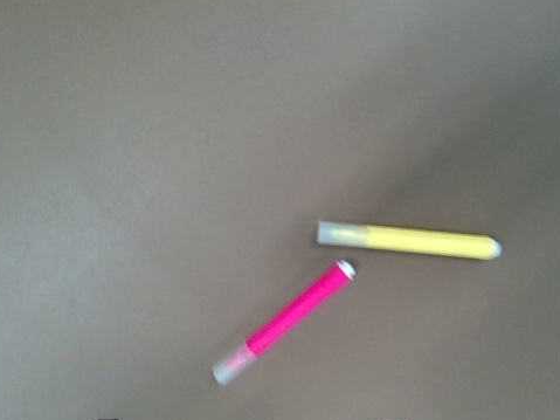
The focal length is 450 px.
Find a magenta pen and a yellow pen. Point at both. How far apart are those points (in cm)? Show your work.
Magenta pen: pixel (285, 324), depth ≈ 34.7 cm
Yellow pen: pixel (409, 239), depth ≈ 32.8 cm
Difference across the image ≈ 11.0 cm
Depth difference = 34.7 - 32.8 = 1.9 cm
Straight-line distance = √(difference across the image² + depth difference²) = √(11.0² + 1.9²) = 11.2 cm
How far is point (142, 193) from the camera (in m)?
0.319
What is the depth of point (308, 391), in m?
0.365
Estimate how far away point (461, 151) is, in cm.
32.0
